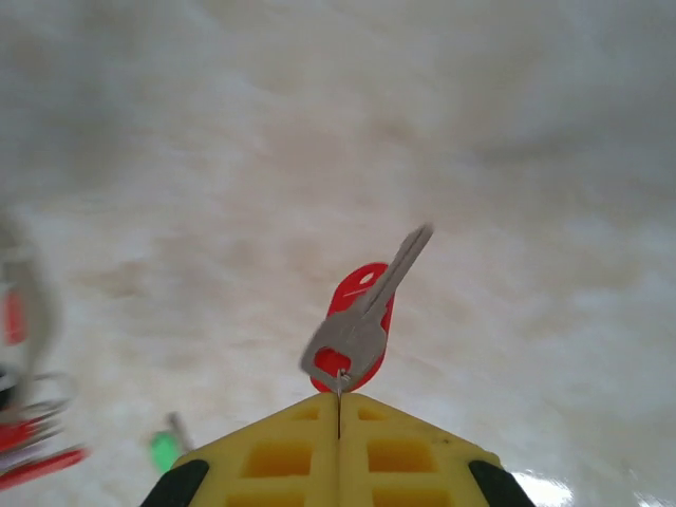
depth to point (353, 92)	21.9 centimetres
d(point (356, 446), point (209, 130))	23.8 centimetres
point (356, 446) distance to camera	6.8 centimetres
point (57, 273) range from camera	33.1 centimetres
